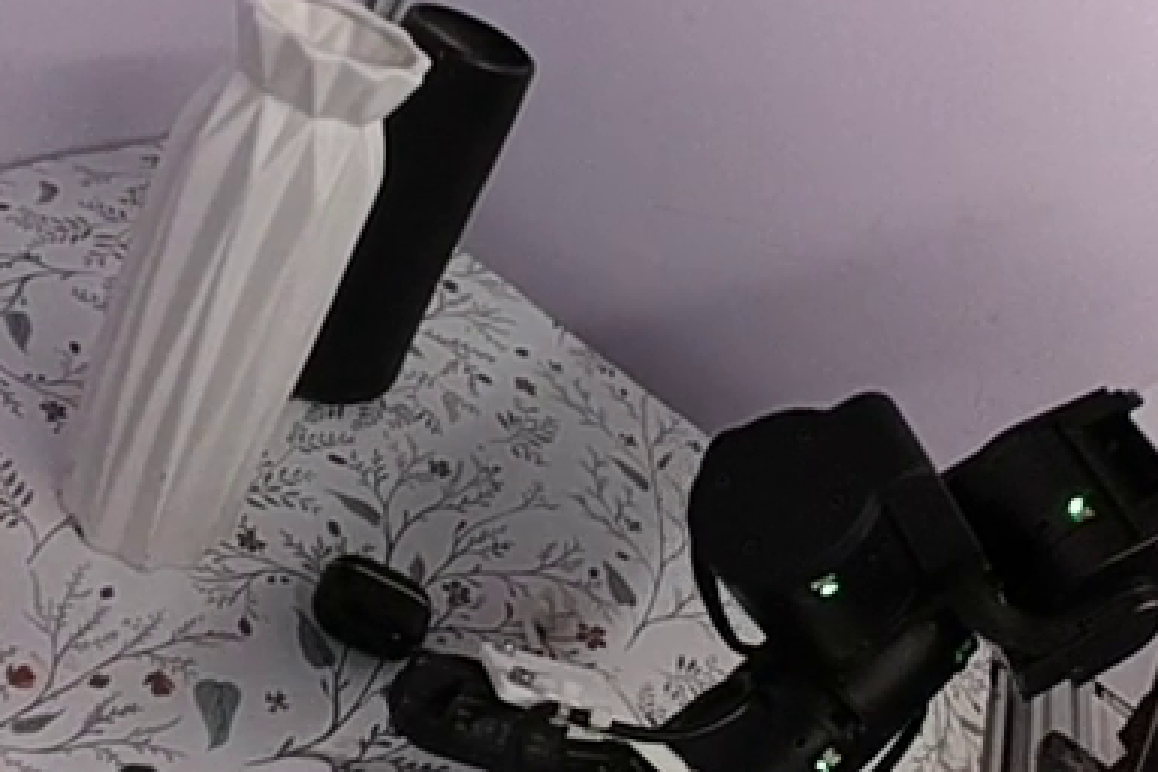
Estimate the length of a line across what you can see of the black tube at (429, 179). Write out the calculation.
True span ≈ 21.6 cm
Endpoints: (366, 400), (475, 20)
Span in pixels = sqrt((475 - 366)^2 + (400 - 20)^2) = 395 px
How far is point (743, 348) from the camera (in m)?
0.780
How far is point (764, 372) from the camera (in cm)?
77.8
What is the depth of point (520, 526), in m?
0.559
